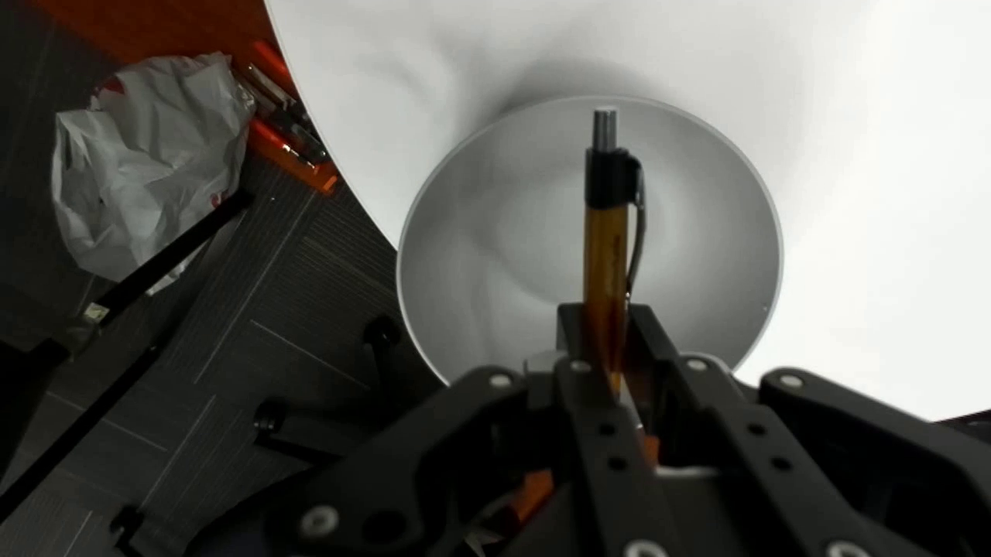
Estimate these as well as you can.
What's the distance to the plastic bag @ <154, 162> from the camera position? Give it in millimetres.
Depth: 830 millimetres.
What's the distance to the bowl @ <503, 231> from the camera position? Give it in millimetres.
Depth: 309 millimetres.
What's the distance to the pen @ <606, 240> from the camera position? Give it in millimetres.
Depth: 144 millimetres.
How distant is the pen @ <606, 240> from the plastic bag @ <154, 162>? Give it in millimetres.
Straight line: 883 millimetres.
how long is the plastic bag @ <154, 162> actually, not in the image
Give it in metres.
Roughly 0.338 metres at its longest.
